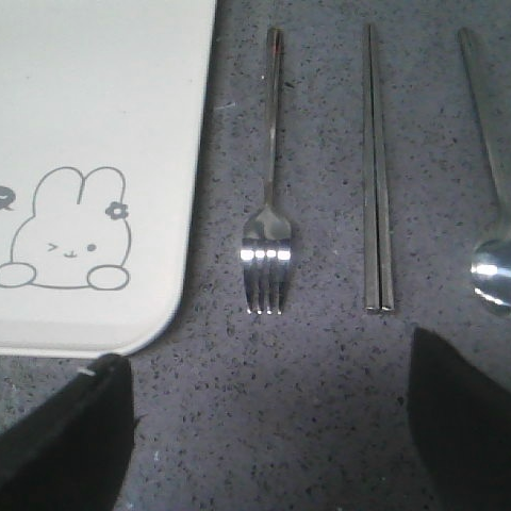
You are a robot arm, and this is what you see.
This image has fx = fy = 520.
How far is the fingertip position from the spoon? [cm] Use a full sentence.
The straight-line distance between the gripper tips and the spoon is 18.7 centimetres.
how far forward must the claw go to be level with the fork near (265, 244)
[cm] Use a full sentence.
Measured along the approach axis, the fingertips are short of the fork by 14.9 centimetres.
What side-to-side motion aligns the claw with the fork? [cm] Use a full sentence.
The left-right offset of the fork with respect to the end effector is 0.3 centimetres left.
